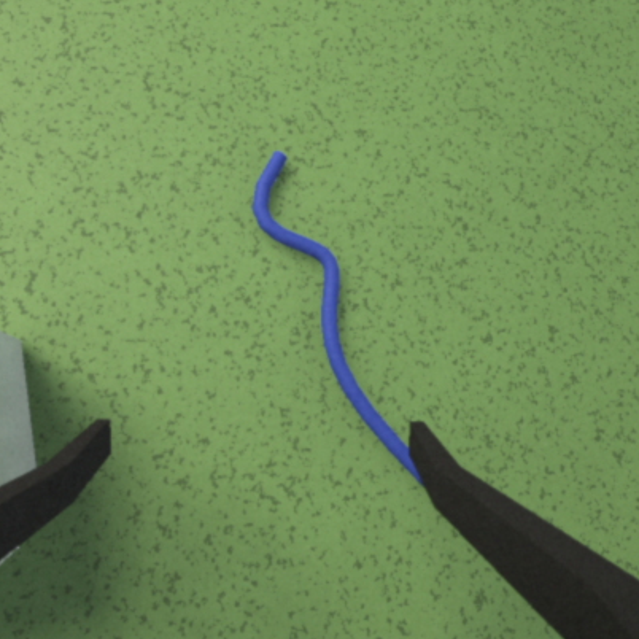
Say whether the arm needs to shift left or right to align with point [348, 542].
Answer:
right
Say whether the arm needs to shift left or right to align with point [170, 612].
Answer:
left
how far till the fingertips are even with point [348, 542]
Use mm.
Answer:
48 millimeters
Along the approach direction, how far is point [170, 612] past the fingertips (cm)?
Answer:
2.7 centimeters
